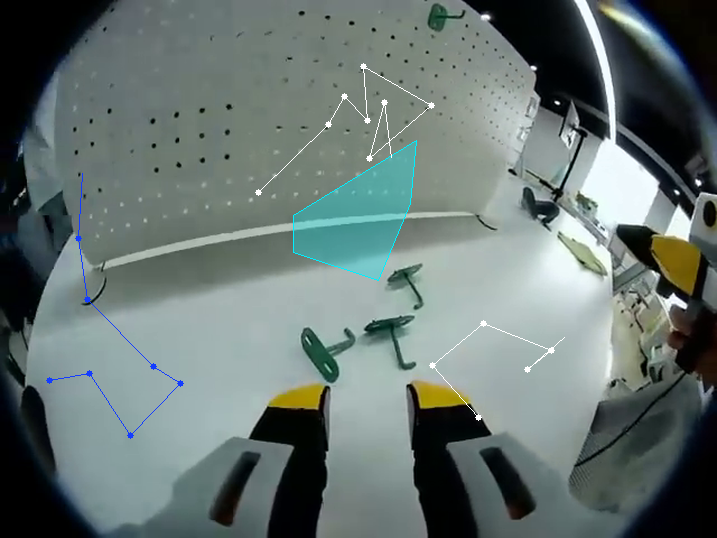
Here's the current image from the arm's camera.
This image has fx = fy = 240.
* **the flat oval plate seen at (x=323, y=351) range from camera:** 15.4 cm
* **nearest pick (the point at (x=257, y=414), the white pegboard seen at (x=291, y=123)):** The point at (x=257, y=414)
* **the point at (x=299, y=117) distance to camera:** 19.2 cm
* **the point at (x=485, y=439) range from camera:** 5.7 cm
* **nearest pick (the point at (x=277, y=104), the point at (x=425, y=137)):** The point at (x=277, y=104)
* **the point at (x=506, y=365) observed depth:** 19.9 cm
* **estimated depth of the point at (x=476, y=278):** 29.7 cm
